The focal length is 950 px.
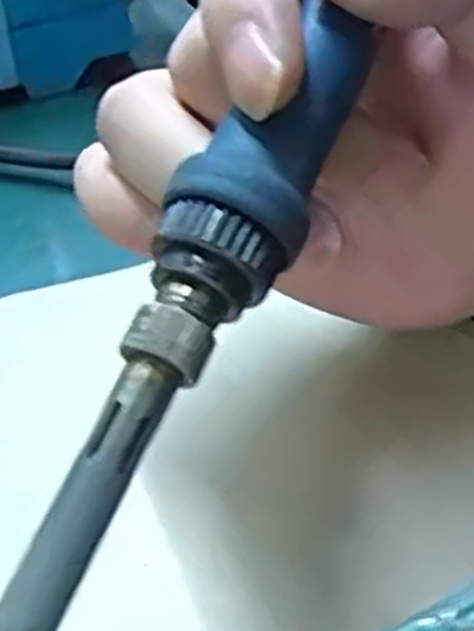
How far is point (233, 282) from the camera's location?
0.14 metres

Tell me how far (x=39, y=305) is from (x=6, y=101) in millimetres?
113

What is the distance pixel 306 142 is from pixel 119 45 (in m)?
0.23

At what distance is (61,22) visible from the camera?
34.2 cm

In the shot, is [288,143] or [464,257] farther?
[464,257]

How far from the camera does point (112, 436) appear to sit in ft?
0.44

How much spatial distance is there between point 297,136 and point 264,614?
0.10 metres

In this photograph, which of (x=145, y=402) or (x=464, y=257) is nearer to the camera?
(x=145, y=402)

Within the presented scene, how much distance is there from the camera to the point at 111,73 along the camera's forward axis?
363mm

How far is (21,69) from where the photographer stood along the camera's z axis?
0.35 m

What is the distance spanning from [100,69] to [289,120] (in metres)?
0.23

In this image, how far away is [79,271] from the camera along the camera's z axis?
0.27 metres

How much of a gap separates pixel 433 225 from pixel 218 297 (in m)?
0.07

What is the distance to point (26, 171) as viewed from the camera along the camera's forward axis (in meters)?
0.31

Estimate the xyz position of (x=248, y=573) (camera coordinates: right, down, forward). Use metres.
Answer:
(0.002, 0.052, 0.192)

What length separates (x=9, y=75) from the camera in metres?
0.35

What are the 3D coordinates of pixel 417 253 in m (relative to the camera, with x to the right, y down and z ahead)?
(0.040, -0.014, 0.209)

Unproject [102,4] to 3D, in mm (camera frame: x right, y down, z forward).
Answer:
(-49, -114, 346)

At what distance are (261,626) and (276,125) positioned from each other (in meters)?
0.10

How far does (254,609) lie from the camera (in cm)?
18.8
